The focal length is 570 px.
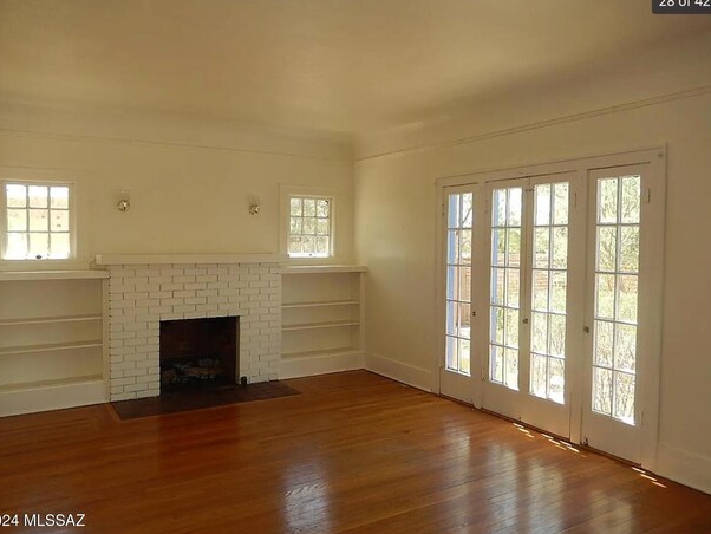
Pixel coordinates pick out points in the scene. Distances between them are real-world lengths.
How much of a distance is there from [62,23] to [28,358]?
3403mm

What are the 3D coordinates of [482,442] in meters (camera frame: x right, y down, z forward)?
(1.00, 1.38, 4.48)

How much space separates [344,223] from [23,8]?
14.6 ft

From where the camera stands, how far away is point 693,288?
368 centimetres

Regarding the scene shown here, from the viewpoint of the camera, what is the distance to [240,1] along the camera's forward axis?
2939 mm

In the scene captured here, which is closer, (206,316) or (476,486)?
(476,486)

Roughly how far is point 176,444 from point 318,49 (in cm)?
308

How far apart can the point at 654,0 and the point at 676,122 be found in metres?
1.06

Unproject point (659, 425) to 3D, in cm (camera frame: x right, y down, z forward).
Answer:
(205, 107, 387)

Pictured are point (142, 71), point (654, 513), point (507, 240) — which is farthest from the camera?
point (507, 240)

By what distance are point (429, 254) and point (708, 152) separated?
280cm

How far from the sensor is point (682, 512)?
3.36m

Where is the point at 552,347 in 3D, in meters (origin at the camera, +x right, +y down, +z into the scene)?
(1.60, 0.66, 4.64)

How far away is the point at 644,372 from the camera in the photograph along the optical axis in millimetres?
3935

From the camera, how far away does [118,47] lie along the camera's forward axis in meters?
3.65

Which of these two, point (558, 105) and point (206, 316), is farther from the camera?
point (206, 316)

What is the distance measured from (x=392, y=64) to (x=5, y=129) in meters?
3.67

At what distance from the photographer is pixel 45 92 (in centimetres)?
482

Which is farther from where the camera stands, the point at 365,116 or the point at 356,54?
the point at 365,116

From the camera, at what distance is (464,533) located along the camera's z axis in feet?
10.1

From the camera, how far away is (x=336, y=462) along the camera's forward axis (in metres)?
4.05

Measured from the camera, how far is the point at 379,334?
673 cm

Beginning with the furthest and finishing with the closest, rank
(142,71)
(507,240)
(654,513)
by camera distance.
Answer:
(507,240), (142,71), (654,513)
